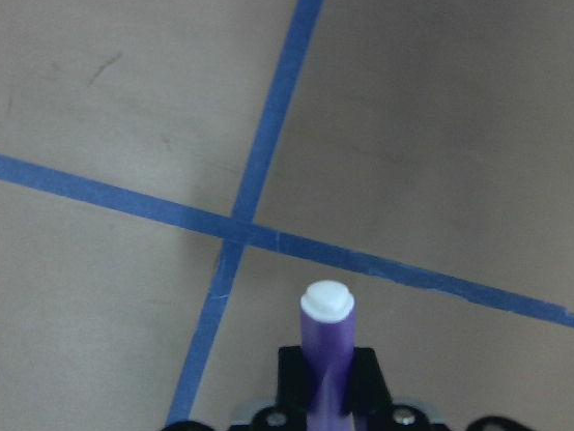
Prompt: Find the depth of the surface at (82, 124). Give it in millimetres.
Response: It's roughly 194 millimetres from the lens.

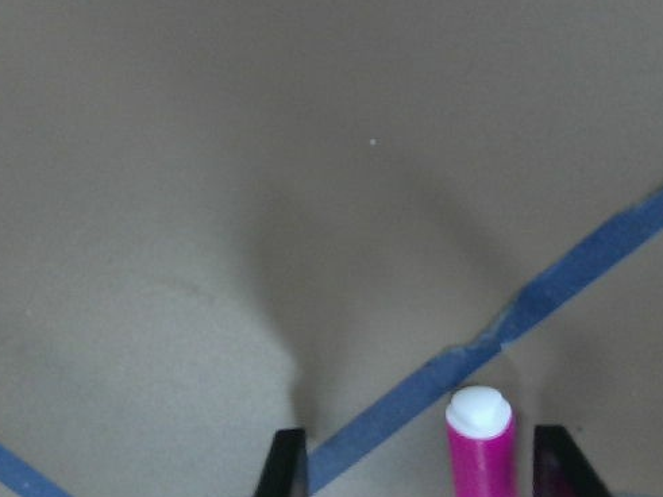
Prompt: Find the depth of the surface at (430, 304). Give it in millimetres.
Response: It's roughly 144 millimetres from the lens.

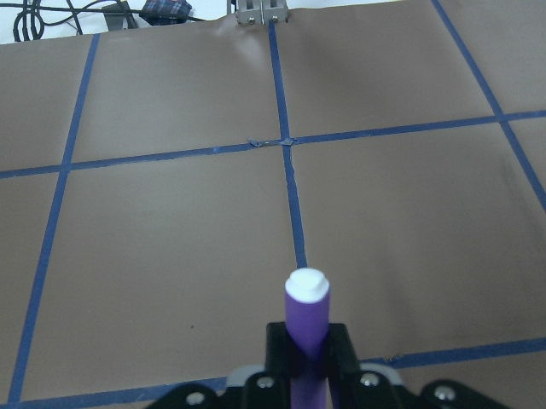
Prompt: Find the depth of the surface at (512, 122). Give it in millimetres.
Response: It's roughly 438 millimetres from the lens.

